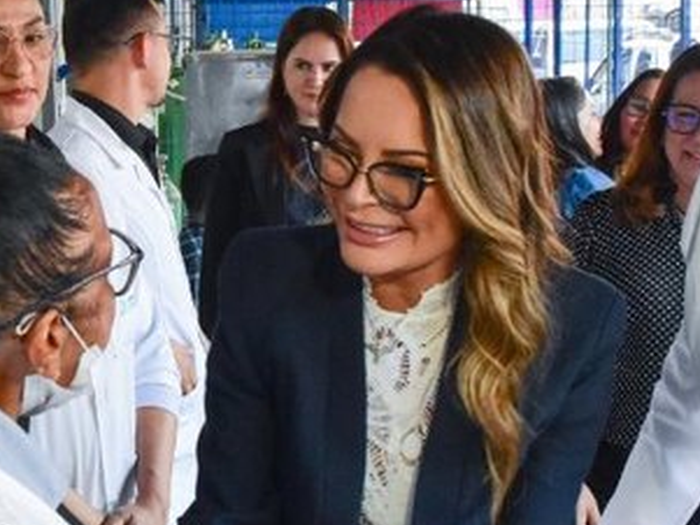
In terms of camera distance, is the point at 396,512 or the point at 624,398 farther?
the point at 624,398

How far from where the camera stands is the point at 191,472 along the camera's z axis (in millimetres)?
3104

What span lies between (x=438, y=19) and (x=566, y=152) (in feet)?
7.38

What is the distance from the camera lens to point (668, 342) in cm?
277

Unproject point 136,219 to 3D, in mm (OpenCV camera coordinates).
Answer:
(-490, -97, 3094)

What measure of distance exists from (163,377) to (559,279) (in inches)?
52.9

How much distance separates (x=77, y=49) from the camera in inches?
137

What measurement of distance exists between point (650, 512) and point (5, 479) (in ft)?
3.62

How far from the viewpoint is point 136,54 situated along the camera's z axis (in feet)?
11.3

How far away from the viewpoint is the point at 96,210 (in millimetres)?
1518

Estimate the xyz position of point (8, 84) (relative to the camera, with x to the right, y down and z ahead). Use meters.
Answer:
(-0.75, -0.39, 2.99)

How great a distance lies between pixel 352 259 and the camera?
1661 mm

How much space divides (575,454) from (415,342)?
9.9 inches

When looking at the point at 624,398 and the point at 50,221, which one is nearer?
the point at 50,221

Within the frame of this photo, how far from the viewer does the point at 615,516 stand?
6.65 feet

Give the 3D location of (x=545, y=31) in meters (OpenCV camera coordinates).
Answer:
(1.72, -2.02, 11.87)

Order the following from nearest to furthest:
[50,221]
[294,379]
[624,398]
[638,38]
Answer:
[50,221], [294,379], [624,398], [638,38]

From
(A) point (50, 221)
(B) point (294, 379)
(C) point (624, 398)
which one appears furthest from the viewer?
(C) point (624, 398)

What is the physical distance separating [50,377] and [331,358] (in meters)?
0.38

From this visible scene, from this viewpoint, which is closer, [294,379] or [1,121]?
[294,379]

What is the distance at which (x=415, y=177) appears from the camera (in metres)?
1.64

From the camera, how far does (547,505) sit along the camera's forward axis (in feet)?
5.49

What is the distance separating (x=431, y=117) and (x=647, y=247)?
52.0 inches
